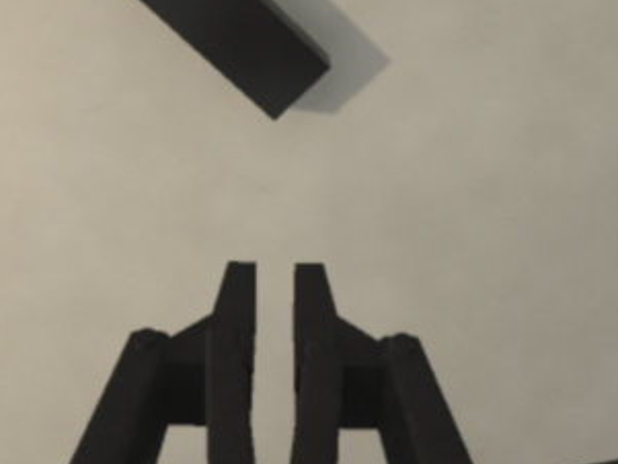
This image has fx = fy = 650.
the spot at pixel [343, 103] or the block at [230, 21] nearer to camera the block at [230, 21]
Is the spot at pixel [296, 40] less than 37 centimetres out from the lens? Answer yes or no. yes
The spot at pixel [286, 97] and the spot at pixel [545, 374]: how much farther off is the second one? 8.8 centimetres
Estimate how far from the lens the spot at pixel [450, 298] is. 27.5 centimetres
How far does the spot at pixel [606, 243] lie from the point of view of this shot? 26.2 centimetres
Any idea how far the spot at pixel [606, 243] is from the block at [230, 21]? 16.9 centimetres
